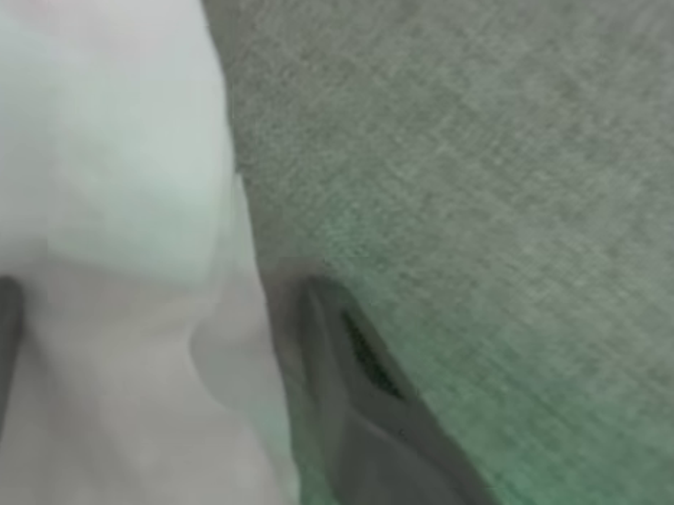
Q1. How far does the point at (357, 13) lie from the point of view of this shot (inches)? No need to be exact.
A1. The camera is separated from the point at (357, 13) by 4 in.

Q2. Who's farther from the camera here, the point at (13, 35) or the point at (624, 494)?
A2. Of the pair the point at (13, 35) and the point at (624, 494), the one farther out is the point at (624, 494).

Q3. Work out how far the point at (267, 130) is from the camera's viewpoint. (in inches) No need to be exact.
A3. The camera depth at the point at (267, 130) is 4 in.

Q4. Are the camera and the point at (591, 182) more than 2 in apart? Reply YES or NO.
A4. YES

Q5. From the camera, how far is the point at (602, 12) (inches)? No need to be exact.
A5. Seen from the camera, the point at (602, 12) lies at a depth of 4 in.

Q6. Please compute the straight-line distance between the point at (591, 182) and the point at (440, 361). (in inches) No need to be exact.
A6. Between the point at (591, 182) and the point at (440, 361), the distance is 1 in.

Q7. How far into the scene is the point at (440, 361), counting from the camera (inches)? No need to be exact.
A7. The depth of the point at (440, 361) is 4 in.

